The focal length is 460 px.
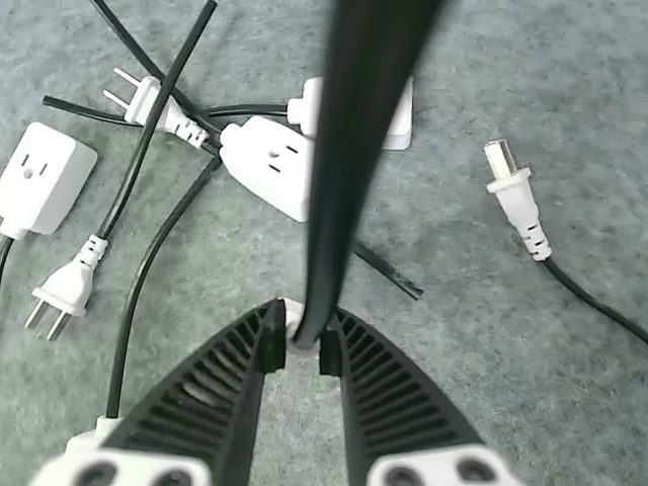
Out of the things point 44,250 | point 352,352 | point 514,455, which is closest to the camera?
point 352,352

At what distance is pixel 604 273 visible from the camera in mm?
193

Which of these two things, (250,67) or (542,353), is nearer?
(542,353)

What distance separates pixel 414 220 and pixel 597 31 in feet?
0.403

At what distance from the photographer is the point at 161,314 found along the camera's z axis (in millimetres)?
219

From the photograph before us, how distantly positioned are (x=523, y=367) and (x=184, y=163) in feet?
0.605

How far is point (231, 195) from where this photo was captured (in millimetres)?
224

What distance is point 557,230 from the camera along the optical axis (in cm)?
19.9

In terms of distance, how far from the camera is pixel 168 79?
22.0cm

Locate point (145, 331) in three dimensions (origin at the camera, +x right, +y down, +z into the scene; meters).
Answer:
(-0.090, 0.042, 0.218)

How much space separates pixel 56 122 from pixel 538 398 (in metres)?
0.274

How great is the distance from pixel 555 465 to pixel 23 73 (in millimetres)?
330

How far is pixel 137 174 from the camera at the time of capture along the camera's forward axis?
225 millimetres

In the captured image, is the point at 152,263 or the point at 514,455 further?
the point at 152,263

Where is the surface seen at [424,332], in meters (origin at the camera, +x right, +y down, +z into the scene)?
(0.040, 0.039, 0.200)

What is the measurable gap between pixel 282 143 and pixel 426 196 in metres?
0.070

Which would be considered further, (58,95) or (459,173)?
(58,95)

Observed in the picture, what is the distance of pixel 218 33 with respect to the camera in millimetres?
243

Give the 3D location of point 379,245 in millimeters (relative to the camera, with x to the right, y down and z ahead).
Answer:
(21, 1, 209)

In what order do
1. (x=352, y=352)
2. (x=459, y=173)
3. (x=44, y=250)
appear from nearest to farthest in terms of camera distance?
(x=352, y=352), (x=459, y=173), (x=44, y=250)

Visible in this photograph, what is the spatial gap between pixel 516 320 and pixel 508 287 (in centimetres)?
1.4

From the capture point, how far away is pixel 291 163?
0.652 ft

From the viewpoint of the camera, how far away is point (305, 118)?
0.209 meters
